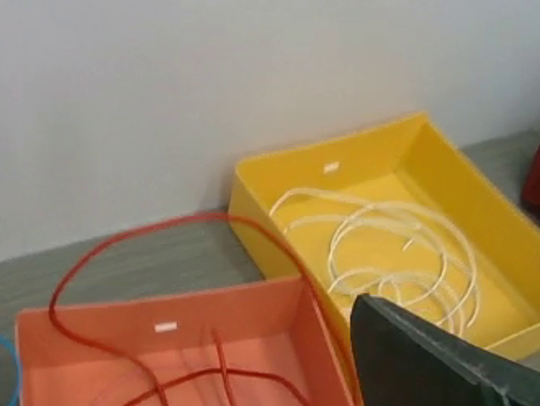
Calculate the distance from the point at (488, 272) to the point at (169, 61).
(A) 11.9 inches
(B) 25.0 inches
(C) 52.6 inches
(A)
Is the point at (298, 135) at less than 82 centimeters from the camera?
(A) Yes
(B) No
(A)
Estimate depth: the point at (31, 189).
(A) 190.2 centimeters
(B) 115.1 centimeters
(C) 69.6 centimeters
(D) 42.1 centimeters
(D)
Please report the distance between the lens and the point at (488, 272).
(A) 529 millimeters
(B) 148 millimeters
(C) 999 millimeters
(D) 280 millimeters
(A)
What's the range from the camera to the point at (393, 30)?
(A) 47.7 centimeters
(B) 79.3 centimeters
(A)
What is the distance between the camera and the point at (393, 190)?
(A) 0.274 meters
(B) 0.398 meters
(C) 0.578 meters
(C)
